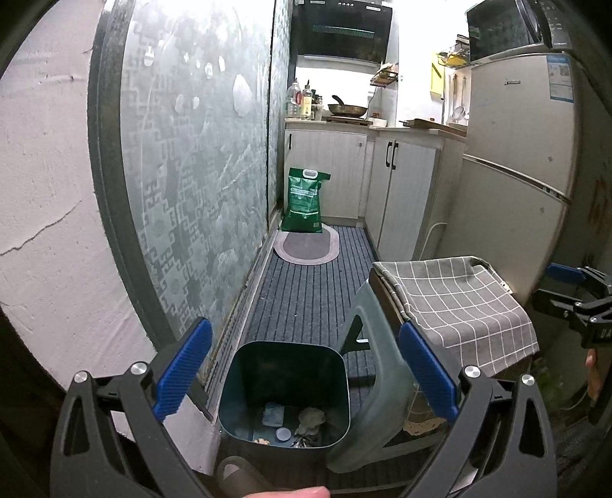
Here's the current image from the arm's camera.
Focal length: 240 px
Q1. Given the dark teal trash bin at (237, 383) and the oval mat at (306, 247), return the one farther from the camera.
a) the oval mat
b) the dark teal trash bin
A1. a)

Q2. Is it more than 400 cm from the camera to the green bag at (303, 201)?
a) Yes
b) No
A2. b)

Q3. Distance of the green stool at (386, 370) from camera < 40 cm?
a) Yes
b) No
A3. a)

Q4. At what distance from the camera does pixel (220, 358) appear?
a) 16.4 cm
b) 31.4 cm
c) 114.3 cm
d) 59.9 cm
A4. d)

